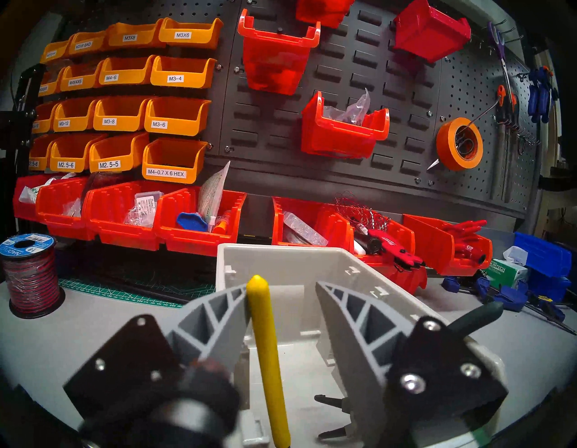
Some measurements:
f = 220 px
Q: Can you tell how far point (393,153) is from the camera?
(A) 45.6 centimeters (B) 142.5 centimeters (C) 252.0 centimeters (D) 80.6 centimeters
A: (A) 45.6 centimeters
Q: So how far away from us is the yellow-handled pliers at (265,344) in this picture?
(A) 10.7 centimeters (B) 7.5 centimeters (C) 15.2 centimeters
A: (A) 10.7 centimeters
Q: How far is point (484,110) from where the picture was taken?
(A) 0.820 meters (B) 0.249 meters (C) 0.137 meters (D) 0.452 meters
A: (D) 0.452 meters
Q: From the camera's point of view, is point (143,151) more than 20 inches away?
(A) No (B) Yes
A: (A) No
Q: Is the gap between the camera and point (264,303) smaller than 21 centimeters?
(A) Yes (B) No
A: (A) Yes
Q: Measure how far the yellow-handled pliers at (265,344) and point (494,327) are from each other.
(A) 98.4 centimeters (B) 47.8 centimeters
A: (B) 47.8 centimeters
